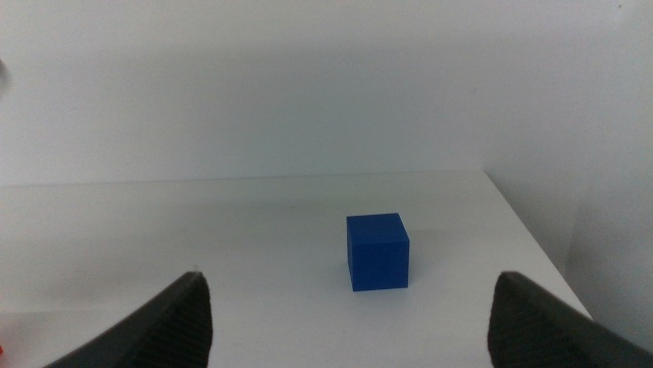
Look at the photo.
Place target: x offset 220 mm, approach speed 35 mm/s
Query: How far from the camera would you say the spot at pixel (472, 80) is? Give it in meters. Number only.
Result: 0.612
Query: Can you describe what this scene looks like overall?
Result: A solid blue cube sits on a plain white surface with pale walls behind it and to the right. Two dark gripper fingers reach in from the bottom of the view, and a small bit of something red shows at the lower left edge.
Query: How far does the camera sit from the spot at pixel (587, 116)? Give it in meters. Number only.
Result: 0.633
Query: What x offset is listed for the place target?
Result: 220 mm.
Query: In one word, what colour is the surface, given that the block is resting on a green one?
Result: White.
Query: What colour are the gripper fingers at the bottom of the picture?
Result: The gripper fingers are black.
